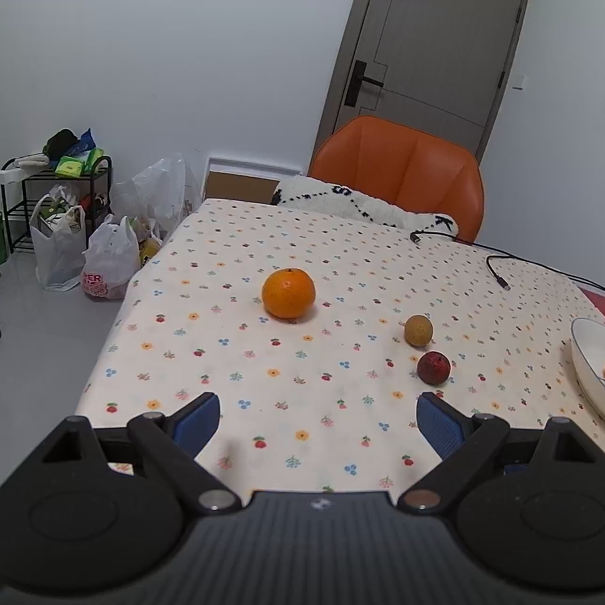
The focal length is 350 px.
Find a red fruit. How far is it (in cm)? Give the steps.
Pixel: (434, 368)
Opposite edges: (422, 380), (445, 356)
Apparent size = √((445 − 422)² + (380 − 356)²) = 33 px
Physical size ≈ 2.5 cm
Distance from the camera = focal length × physical size / apparent size = 350 × 2.5 / 33 = 26.5 cm
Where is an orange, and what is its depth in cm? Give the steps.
Pixel: (288, 294)
Opposite edges: (262, 298), (314, 289)
Apparent size = √((314 − 262)² + (298 − 289)²) = 53 px
Physical size ≈ 4.2 cm
Distance from the camera = focal length × physical size / apparent size = 350 × 4.2 / 53 = 27.7 cm
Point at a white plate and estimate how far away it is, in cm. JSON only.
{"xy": [593, 342], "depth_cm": 35.3}
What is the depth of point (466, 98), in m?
1.424
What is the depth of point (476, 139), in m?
1.559
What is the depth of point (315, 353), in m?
0.256
